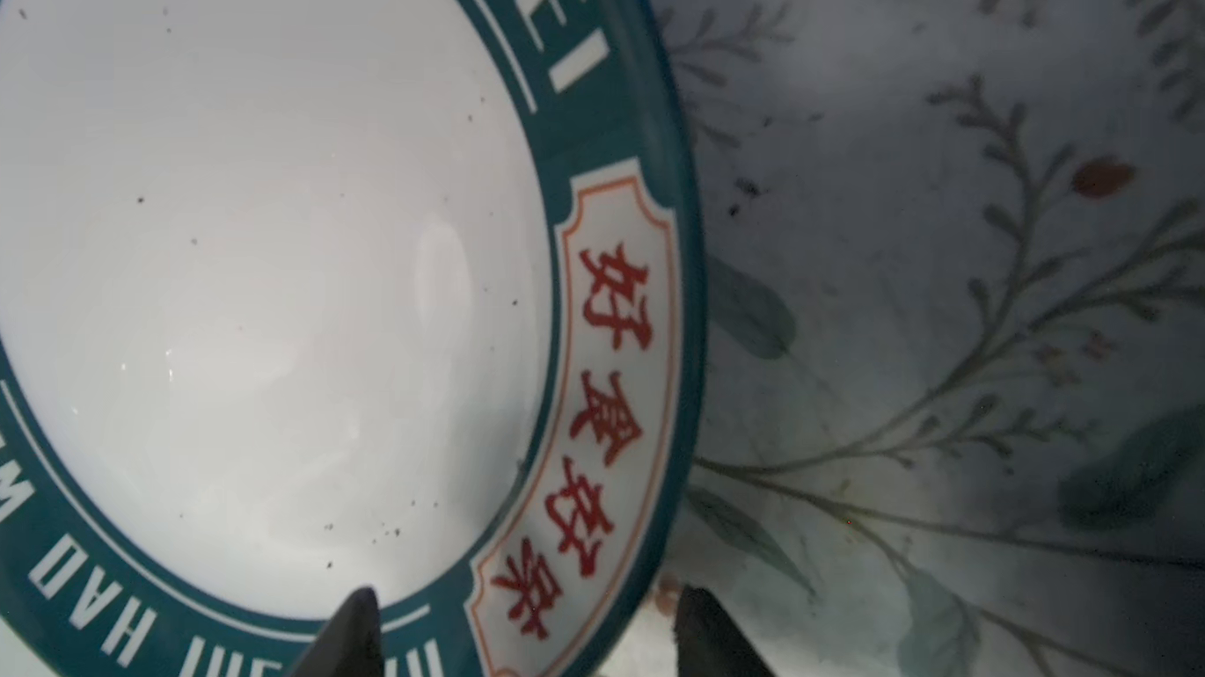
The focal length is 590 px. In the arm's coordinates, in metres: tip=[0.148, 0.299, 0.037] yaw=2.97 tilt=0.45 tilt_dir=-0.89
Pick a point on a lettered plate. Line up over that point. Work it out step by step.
Lettered plate: pixel (256, 169)
Where the gripper would land: (539, 599)
Error right in the image ≈ -0.062 m
Error up in the image ≈ 0.067 m
Image right, in the arm's axes = (cos(yaw), sin(yaw)) = (cos(2.97), sin(2.97)) = (-0.985, 0.171)
Image up, in the arm's axes = (-sin(yaw), cos(yaw)) = (-0.171, -0.985)
Move = error right · image right + error up · image up = -0.062 · (-0.985, 0.171) + 0.067 · (-0.171, -0.985) = (0.050, -0.077) m
Target = tip + move = (0.148, 0.299) + (0.050, -0.077) = (0.198, 0.222) m
Distance to move = √(0.050² + (-0.077)²) = 0.092 m
Lined up already (within 0.02 m)? 0.092 ≥ 0.02, so no
